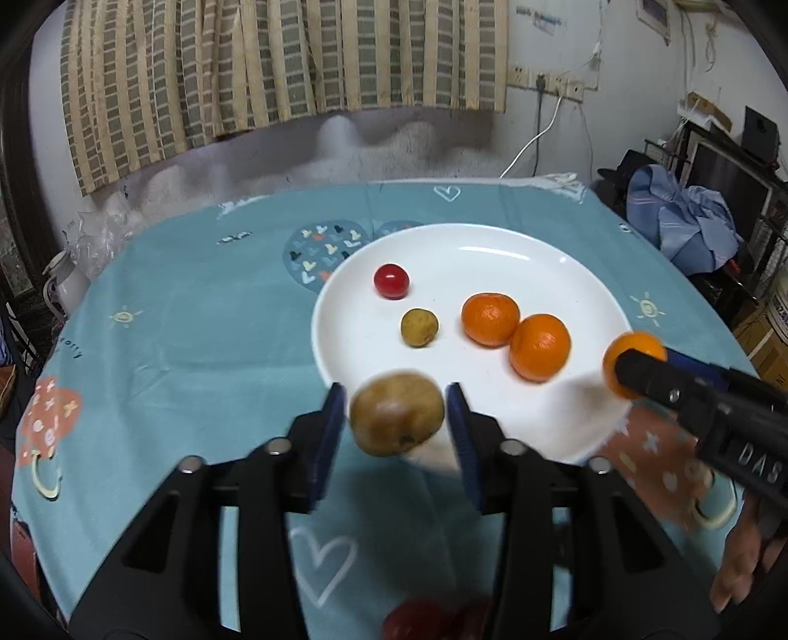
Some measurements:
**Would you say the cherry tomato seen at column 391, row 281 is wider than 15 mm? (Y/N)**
Y.

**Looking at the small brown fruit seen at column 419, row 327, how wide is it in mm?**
About 28 mm.

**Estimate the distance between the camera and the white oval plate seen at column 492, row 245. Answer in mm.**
About 299 mm.

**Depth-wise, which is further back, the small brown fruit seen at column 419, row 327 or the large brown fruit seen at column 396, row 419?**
The small brown fruit.

